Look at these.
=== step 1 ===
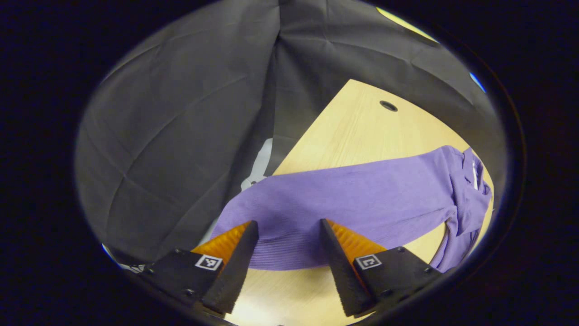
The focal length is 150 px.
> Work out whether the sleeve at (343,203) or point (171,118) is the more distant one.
Point (171,118).
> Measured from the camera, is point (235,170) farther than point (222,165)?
Yes.
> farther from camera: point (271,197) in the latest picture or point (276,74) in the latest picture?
Point (276,74) in the latest picture.
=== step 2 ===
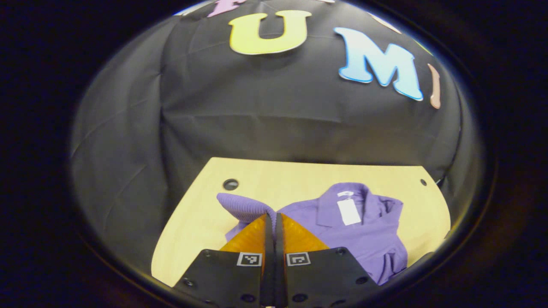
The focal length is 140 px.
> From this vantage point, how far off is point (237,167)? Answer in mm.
Roughly 536 millimeters.
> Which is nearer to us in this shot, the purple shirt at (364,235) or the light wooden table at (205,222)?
The purple shirt.
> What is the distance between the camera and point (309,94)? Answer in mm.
Roughly 431 millimeters.
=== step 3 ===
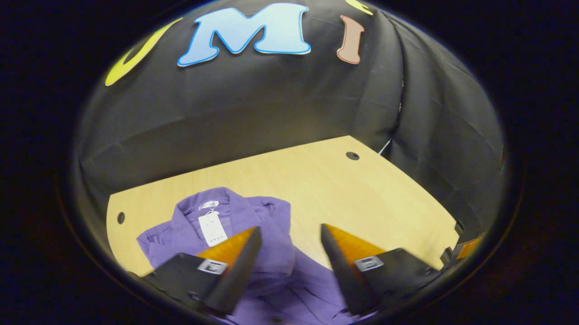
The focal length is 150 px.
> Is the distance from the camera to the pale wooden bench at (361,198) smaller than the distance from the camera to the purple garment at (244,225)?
No.
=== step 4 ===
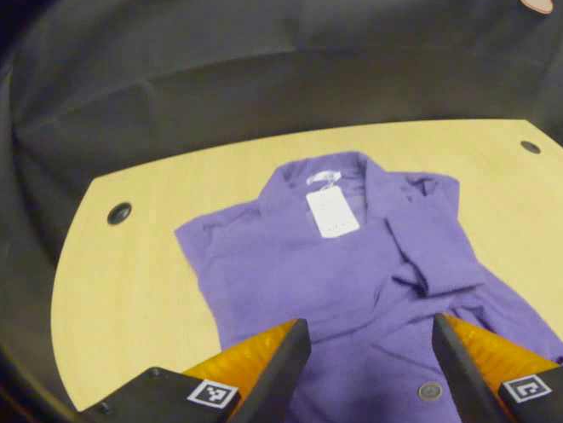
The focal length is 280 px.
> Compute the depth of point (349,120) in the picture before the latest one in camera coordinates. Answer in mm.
Roughly 581 millimeters.
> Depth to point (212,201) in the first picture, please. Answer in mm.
Roughly 663 millimeters.
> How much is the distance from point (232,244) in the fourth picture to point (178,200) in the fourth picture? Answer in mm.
Roughly 196 millimeters.
